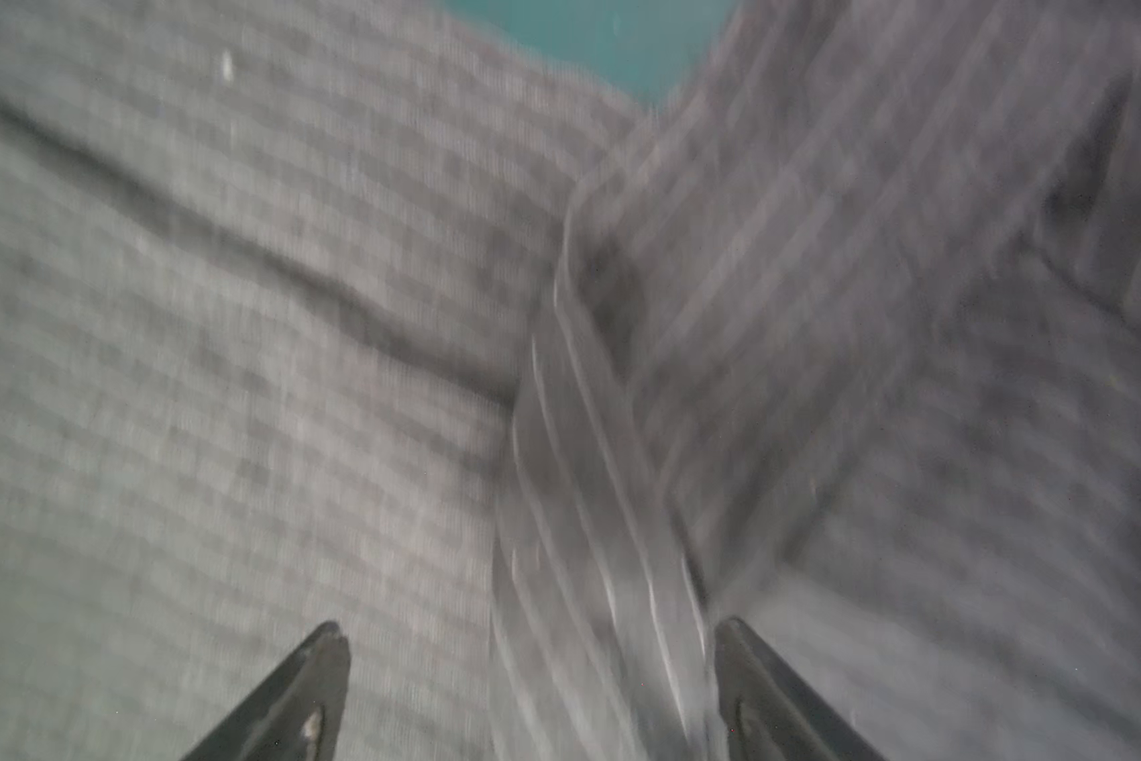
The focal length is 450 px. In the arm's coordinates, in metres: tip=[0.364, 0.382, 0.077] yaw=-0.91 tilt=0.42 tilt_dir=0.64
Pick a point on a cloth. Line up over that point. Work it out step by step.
Cloth: at (368, 337)
Where the gripper would land: (514, 548)
Offset right in the picture ≈ -0.046 m
Offset up in the picture ≈ 0.063 m
Picture right, in the arm's axes = (cos(yaw), sin(yaw)) = (cos(-0.91), sin(-0.91)) = (0.614, -0.790)
Picture up, in the arm's axes = (-sin(yaw), cos(yaw)) = (0.790, 0.614)
Move = offset right × picture right + offset up × picture up = -0.046 × (0.614, -0.790) + 0.063 × (0.790, 0.614) = (0.022, 0.075) m
Target = tip + move = (0.364, 0.382) + (0.022, 0.075) = (0.386, 0.457) m
Distance to move = √(0.022² + 0.075²) = 0.078 m
Lined up before moving (within 0.02 m)? 0.078 ≥ 0.02, so no
